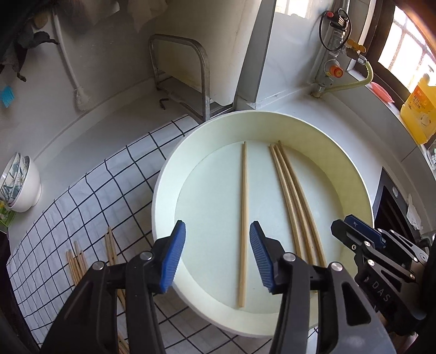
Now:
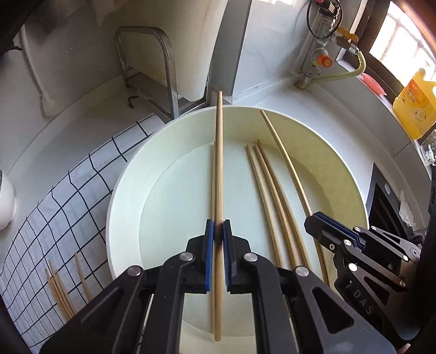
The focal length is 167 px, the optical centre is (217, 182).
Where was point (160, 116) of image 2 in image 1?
[193, 117]
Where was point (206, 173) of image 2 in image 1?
[234, 166]
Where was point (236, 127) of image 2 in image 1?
[260, 129]
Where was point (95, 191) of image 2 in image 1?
[130, 178]
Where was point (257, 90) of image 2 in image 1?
[277, 98]
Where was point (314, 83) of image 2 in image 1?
[327, 92]
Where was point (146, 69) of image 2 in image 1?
[180, 75]
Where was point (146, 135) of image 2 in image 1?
[182, 133]
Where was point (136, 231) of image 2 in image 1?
[173, 212]
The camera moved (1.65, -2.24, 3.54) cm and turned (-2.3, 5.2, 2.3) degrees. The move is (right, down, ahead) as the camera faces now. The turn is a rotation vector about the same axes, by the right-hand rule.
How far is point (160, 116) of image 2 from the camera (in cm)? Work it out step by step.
In image 1: (193, 117)
Lens distortion: too large to triangulate
Depth by eye ≈ 25.4 cm
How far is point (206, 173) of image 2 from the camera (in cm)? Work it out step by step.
In image 1: (234, 166)
Lens distortion: small
Without the rotation = (234, 166) rotated by (2.3, -5.2, -2.3) degrees = (218, 159)
Parallax in y = 159 − 173 = -14 px
Pixels from centre = 159 − 182 = -23 px
Depth = (focal length × move down − pixels from centre × move ahead) ÷ parallax = (167 × (-2.24) − (-23) × 3.54) ÷ (-14) = (-374.08 − (-81.42)) ÷ (-14) = -292.66 ÷ (-14) = 20.9 cm
